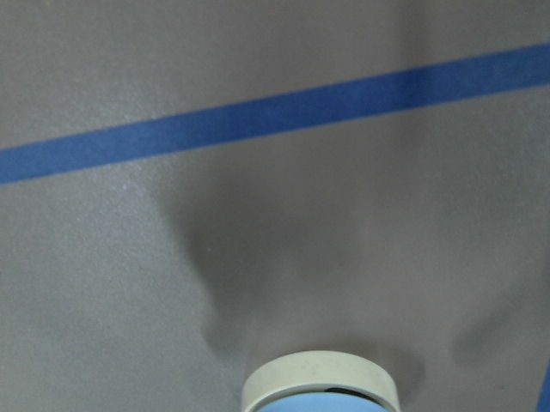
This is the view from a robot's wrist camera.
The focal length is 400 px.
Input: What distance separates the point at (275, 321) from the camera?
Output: 0.162 metres
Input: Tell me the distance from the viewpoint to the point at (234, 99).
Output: 0.113 metres
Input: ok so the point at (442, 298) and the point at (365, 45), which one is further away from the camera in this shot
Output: The point at (442, 298)
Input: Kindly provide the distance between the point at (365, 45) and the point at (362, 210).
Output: 0.053 metres
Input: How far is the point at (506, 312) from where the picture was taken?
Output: 0.157 metres
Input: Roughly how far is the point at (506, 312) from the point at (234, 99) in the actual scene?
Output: 0.133 metres
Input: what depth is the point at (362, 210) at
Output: 0.134 metres
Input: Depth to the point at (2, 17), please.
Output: 0.101 metres
